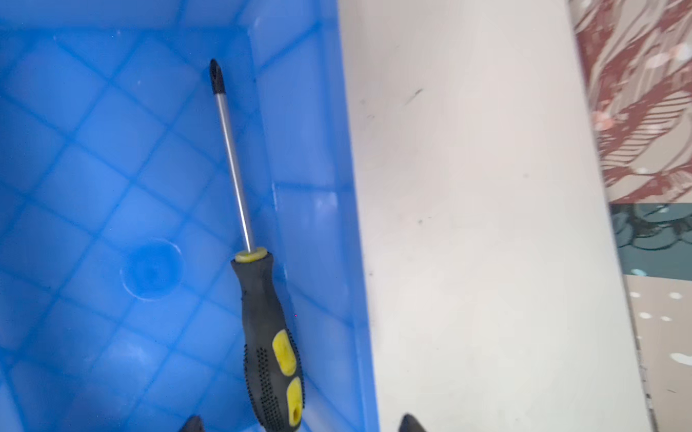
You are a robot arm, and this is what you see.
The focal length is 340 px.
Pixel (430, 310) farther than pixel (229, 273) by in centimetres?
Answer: Approximately 8.1 cm.
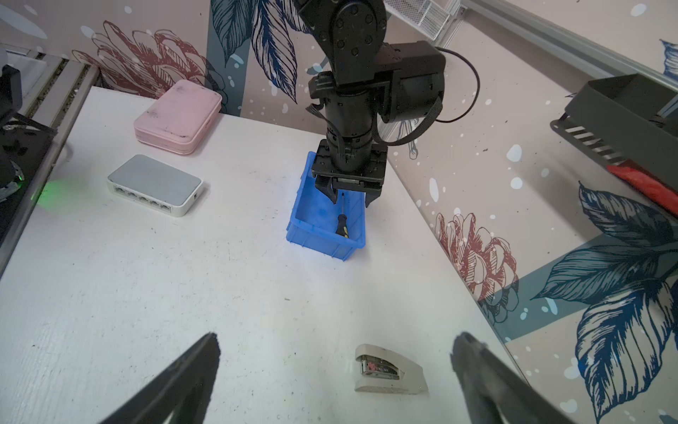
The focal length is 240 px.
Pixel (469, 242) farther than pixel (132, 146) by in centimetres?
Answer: Approximately 19.0 cm.
